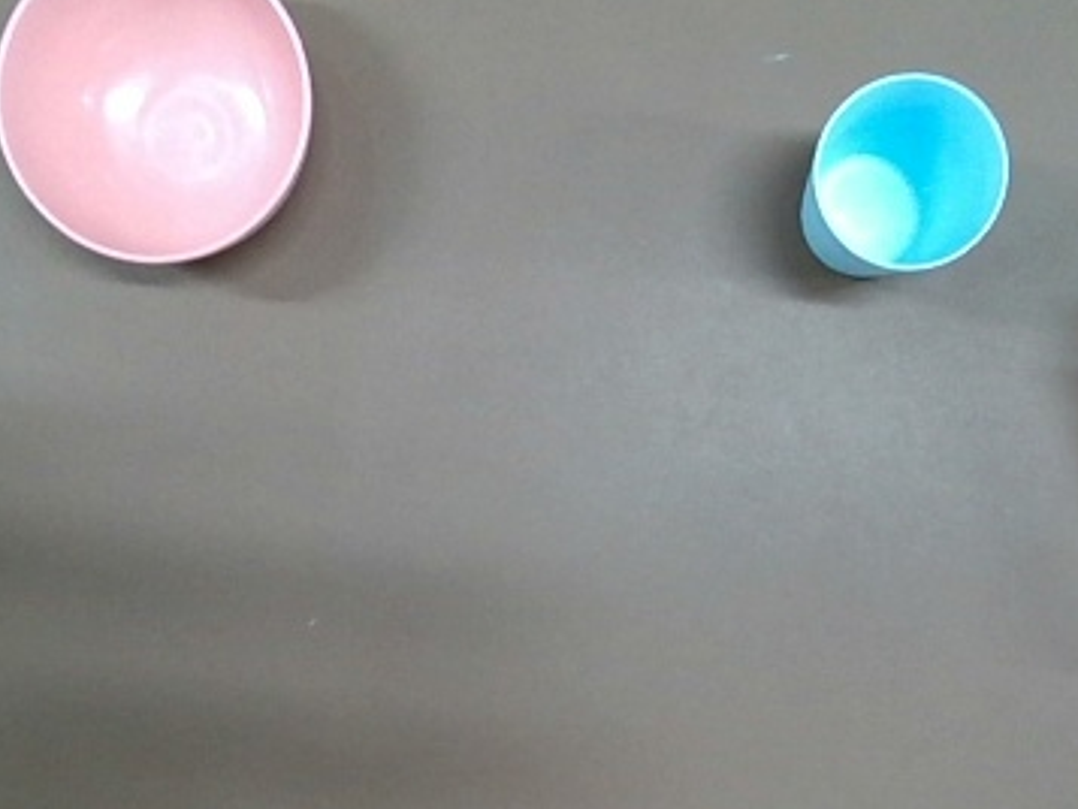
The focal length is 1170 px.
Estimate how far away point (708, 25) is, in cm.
53.3
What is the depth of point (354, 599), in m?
0.564
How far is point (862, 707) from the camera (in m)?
0.565
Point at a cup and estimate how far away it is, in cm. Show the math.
Location: (913, 164)
Edge pixels: (904, 76), (904, 273)
Size in pixels = 273 - 76 = 197 px
True size ≈ 8.4 cm
Distance = focal length * true size / size in pixels = 1170 * 8.4 / 197 = 49.9 cm
